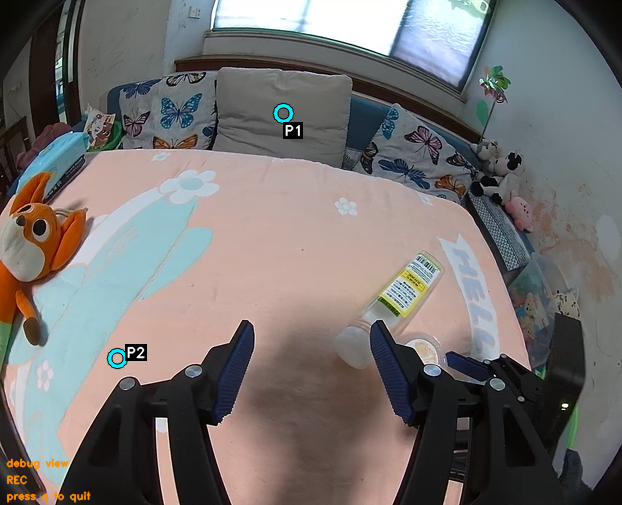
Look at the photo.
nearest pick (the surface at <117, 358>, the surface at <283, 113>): the surface at <117, 358>
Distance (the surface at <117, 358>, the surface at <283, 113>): 39.2 inches
